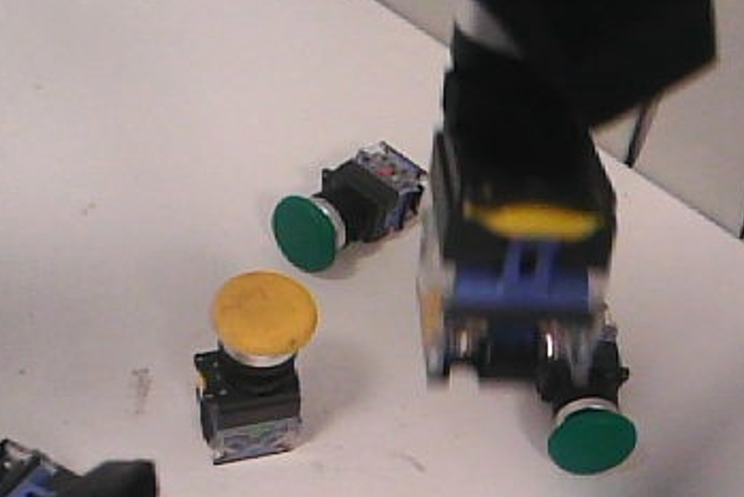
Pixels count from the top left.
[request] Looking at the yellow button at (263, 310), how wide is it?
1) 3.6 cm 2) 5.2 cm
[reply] 1
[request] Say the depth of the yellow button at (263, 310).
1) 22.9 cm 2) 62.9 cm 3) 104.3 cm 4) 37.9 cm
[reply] 4
